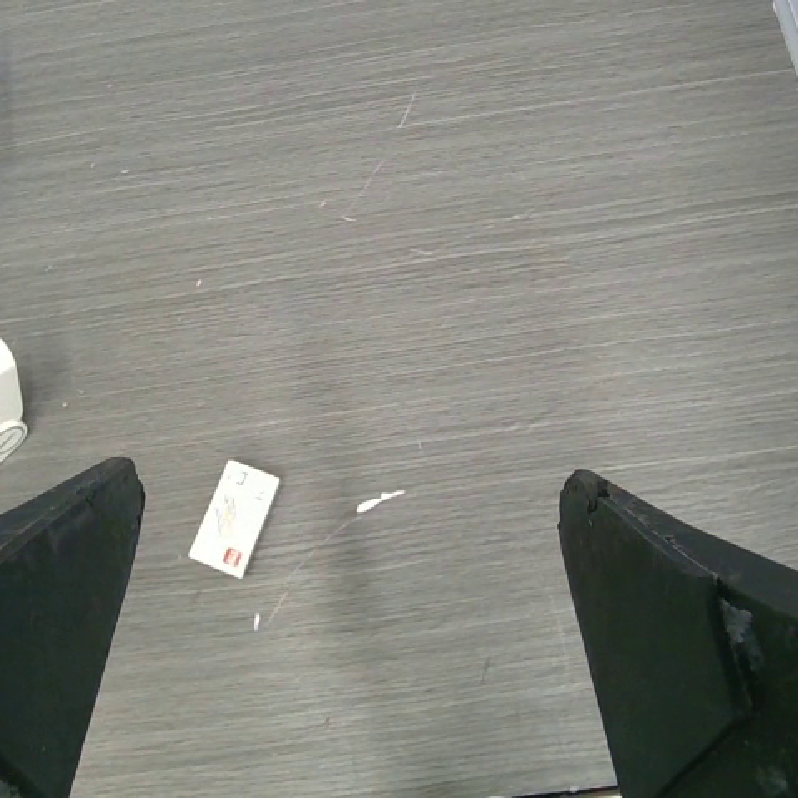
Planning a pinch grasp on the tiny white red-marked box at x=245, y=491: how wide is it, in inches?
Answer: 1.1 in
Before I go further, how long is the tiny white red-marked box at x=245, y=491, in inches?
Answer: Probably 2.1 in.
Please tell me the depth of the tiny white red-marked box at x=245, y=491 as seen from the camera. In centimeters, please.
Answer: Around 37.3 cm.
